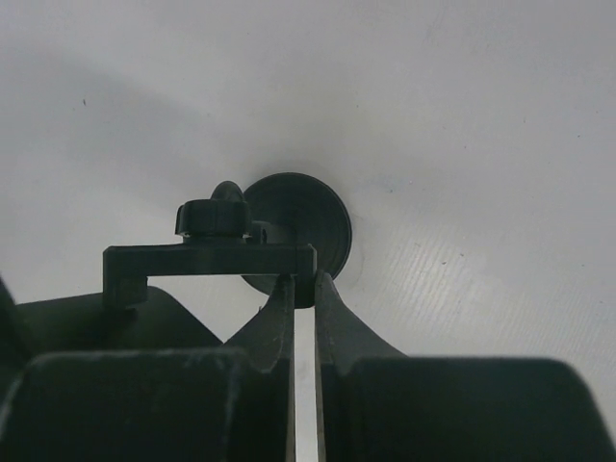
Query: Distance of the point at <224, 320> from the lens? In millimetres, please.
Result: 361
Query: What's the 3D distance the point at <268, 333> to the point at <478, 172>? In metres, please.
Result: 0.289
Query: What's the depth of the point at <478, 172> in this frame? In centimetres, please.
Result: 31.9
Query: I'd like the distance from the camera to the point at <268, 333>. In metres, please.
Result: 0.088
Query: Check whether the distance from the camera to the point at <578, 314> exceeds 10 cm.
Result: Yes
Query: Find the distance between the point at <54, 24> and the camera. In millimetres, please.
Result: 379
